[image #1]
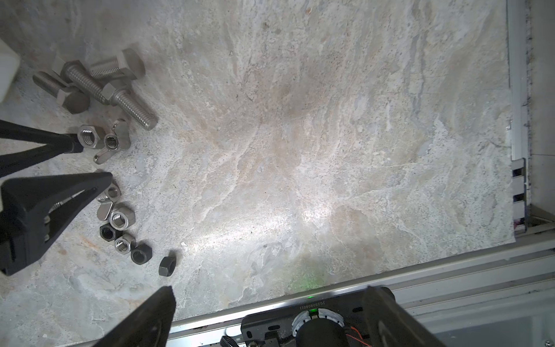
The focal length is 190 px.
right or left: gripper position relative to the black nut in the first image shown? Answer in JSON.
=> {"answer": "right"}
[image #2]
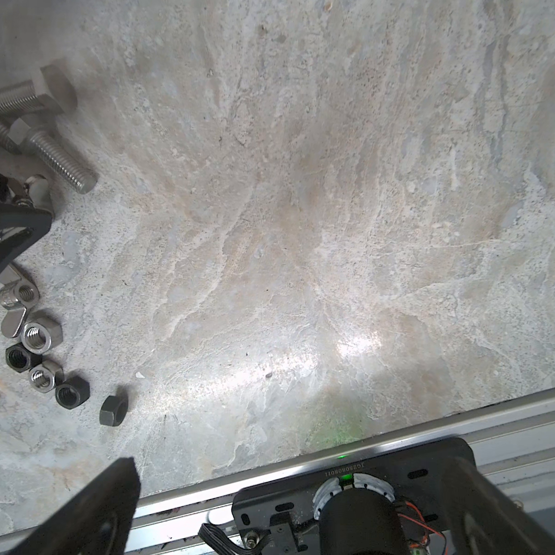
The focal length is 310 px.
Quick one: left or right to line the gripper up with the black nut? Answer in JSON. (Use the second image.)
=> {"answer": "left"}
